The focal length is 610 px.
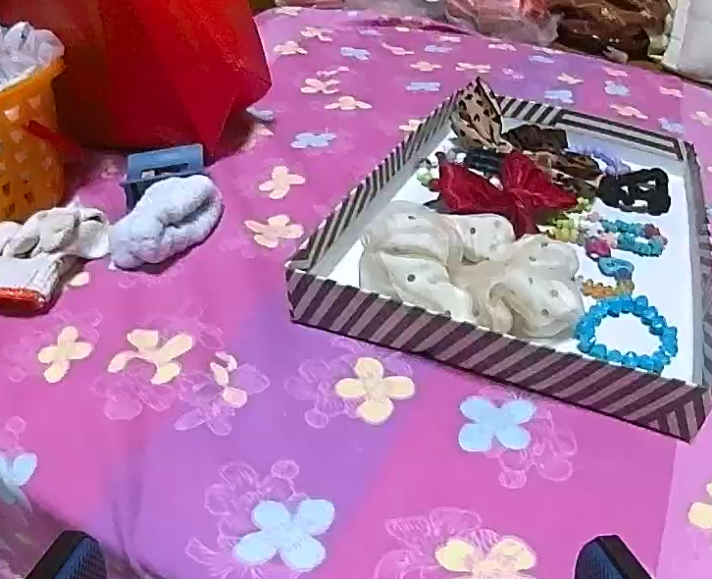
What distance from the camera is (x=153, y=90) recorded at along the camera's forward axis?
0.441 meters

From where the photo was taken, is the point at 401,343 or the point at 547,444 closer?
the point at 547,444

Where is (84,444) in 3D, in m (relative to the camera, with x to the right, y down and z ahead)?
(-0.133, 0.072, 0.267)

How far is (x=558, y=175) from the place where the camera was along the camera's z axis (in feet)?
1.475

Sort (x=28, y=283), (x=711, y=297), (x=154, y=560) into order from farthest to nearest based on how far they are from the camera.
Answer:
(x=28, y=283), (x=711, y=297), (x=154, y=560)

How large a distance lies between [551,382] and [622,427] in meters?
0.043

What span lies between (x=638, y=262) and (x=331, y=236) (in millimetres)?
207

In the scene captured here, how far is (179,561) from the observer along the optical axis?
0.219 metres

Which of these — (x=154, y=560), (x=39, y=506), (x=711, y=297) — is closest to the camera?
(x=154, y=560)

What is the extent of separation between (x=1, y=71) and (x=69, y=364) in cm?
25.0

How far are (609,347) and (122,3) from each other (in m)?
0.389

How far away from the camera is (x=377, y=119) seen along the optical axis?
57.9 cm

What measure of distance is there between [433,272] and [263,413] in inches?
4.49

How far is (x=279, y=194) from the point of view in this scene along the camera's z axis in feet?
1.486

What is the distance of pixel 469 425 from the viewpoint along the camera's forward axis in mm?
276

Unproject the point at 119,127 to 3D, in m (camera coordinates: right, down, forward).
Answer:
(-0.210, -0.152, 0.505)

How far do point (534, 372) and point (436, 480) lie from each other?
0.241 feet

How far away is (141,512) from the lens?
237 mm

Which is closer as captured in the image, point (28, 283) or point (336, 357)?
point (336, 357)

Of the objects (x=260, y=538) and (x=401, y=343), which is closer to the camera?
(x=260, y=538)

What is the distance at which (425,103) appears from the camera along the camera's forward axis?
0.616 meters

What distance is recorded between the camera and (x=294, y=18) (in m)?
0.851

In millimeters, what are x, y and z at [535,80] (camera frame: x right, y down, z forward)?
(223, -266, 703)
